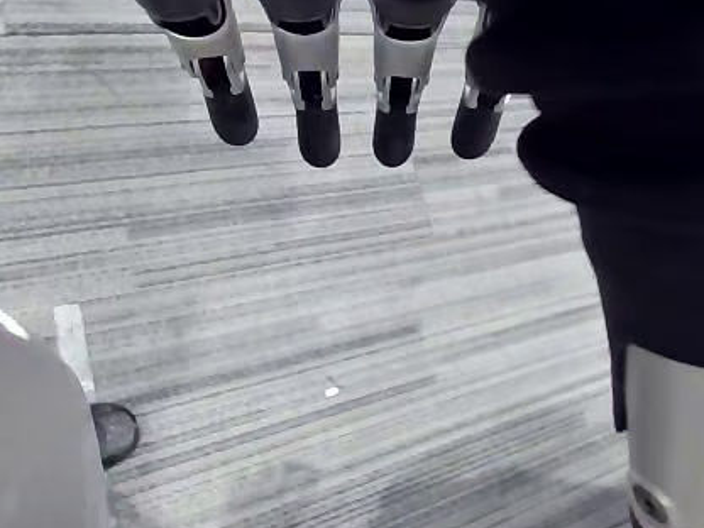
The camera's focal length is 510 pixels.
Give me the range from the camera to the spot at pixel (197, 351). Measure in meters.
0.59 meters

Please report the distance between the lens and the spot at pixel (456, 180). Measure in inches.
28 inches

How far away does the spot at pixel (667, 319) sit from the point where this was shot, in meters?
0.07 meters

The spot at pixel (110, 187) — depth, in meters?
0.59 meters

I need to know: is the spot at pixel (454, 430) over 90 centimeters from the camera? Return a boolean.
false

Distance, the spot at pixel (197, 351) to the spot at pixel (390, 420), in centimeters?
23 centimeters

